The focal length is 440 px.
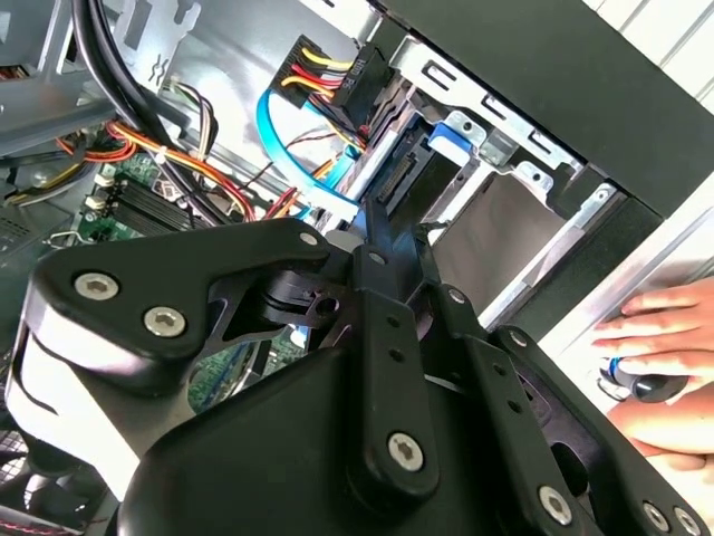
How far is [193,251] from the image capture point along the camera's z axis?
0.088 metres

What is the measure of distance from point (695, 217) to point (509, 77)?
30.1 centimetres

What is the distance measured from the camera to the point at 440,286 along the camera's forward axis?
126 millimetres

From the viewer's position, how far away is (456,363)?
99mm

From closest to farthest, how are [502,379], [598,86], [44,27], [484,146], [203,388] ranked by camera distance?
[502,379] < [598,86] < [484,146] < [44,27] < [203,388]

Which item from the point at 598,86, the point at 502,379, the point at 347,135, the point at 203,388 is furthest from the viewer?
the point at 203,388

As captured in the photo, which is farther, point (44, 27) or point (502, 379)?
point (44, 27)

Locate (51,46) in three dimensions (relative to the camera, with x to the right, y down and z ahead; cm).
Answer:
(-13.9, -10.1, 20.0)

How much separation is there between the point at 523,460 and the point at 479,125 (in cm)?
13.1

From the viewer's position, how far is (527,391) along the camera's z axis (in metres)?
0.109

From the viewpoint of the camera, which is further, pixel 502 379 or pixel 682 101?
pixel 682 101

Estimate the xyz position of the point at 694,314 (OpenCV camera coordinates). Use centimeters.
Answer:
(26.9, 3.9, 34.7)

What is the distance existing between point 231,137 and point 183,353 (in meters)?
0.293

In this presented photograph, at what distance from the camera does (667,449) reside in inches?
17.86

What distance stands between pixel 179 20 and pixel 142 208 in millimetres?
147

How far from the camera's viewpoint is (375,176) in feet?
0.629

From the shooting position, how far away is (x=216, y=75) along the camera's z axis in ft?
1.017

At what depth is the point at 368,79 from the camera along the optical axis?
14.6cm

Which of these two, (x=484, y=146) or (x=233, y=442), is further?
(x=484, y=146)

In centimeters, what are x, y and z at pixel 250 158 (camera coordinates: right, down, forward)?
(-8.1, -8.2, 33.7)

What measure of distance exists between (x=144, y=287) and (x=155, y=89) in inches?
8.97

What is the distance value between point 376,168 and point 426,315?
0.290 feet

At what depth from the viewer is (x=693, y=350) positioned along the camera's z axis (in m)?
0.345
